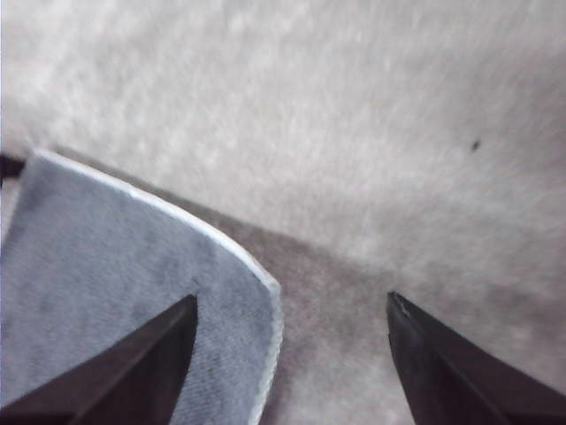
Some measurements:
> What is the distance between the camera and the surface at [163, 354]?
Depth: 9.6 centimeters.
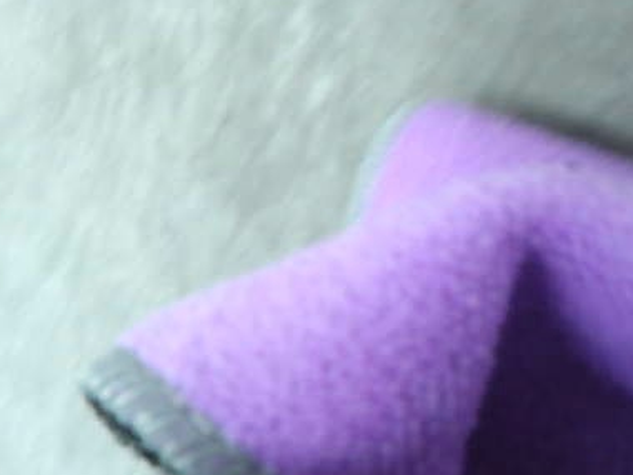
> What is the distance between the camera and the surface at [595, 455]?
Depth: 11.4 centimeters.
